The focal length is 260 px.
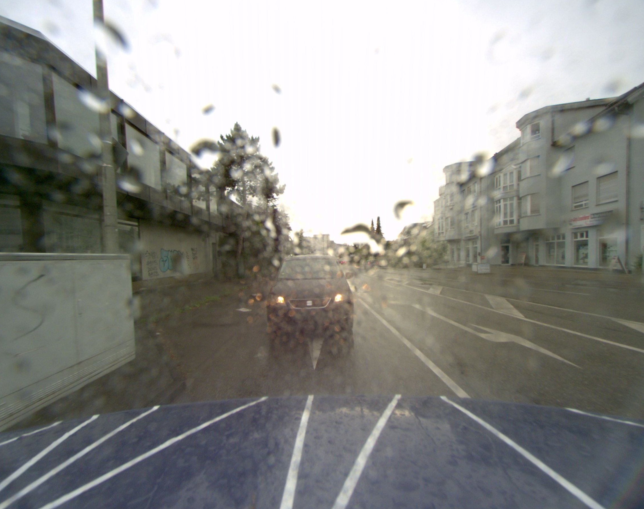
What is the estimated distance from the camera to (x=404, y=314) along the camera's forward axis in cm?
760

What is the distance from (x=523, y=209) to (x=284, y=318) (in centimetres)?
2485

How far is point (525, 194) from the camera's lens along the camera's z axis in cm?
2158

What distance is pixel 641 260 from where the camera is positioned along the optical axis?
11488mm

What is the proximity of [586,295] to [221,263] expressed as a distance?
2122cm

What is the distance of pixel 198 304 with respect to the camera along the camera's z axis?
29.2 feet

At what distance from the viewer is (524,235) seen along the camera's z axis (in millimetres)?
24869

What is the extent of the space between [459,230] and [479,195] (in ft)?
18.4

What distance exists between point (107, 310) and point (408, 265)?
42.3 metres

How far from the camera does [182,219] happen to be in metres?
13.5

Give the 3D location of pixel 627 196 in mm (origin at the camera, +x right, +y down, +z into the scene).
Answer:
(16795, -3133, 15139)

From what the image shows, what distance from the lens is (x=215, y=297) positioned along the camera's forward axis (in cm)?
1056

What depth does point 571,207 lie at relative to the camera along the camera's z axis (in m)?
19.3

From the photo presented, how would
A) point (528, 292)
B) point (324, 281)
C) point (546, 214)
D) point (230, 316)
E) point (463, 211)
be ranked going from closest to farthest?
point (324, 281)
point (230, 316)
point (528, 292)
point (546, 214)
point (463, 211)

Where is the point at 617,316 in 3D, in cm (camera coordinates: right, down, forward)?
(722, 153, 659)

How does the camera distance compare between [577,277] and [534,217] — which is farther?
[534,217]

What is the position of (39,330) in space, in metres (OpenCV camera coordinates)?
(-2.75, 0.73, 2.35)

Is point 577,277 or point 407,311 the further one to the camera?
point 577,277

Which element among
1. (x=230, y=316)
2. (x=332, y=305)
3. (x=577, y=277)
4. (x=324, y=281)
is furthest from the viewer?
(x=577, y=277)

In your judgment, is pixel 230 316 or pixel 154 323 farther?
pixel 230 316

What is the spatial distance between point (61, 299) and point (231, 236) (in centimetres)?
2118

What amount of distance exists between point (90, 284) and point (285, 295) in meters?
2.95

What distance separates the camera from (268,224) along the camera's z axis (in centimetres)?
3109
